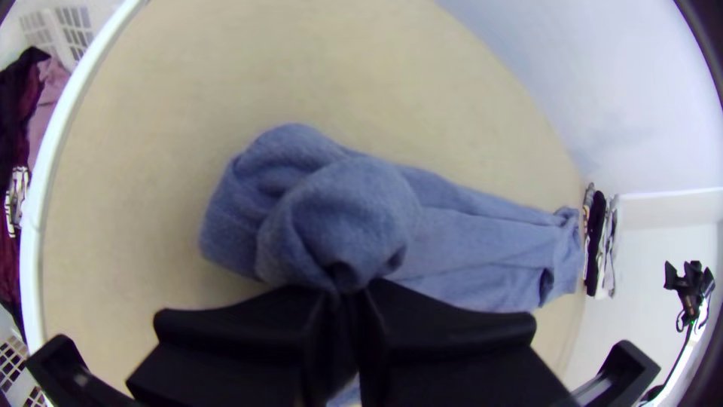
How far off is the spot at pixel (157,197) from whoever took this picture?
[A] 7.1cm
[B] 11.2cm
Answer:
B
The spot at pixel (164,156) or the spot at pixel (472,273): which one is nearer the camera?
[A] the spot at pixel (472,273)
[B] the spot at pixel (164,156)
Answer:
B
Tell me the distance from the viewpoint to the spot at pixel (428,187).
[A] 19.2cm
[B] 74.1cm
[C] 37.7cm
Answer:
A
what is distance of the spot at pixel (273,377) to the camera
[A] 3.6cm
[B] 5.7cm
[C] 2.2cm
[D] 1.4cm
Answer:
A
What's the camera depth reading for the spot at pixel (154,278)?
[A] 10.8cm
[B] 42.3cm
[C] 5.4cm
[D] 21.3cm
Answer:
A
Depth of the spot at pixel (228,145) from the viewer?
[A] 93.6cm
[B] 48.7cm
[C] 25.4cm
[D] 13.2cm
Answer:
D
